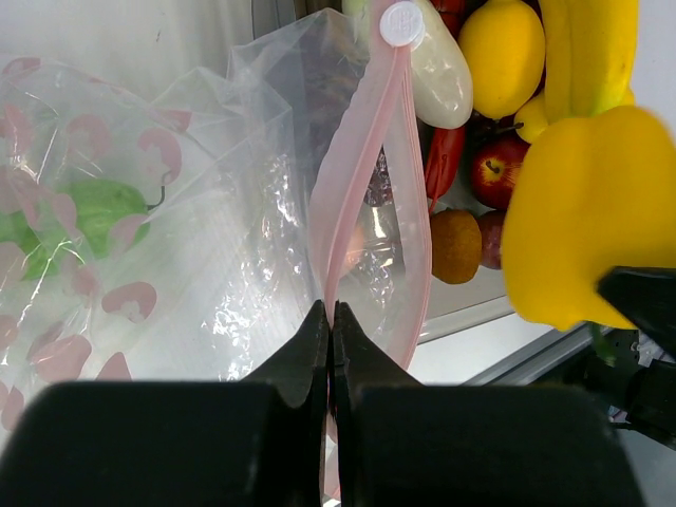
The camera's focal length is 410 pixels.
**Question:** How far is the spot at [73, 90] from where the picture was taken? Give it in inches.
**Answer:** 10.8 in

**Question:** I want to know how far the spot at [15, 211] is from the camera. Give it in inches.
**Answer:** 10.4 in

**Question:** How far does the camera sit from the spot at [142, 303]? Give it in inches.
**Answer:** 12.2 in

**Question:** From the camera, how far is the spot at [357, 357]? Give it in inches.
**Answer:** 3.6 in

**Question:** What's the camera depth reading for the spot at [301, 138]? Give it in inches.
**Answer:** 12.7 in

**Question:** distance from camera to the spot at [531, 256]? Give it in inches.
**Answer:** 6.7 in

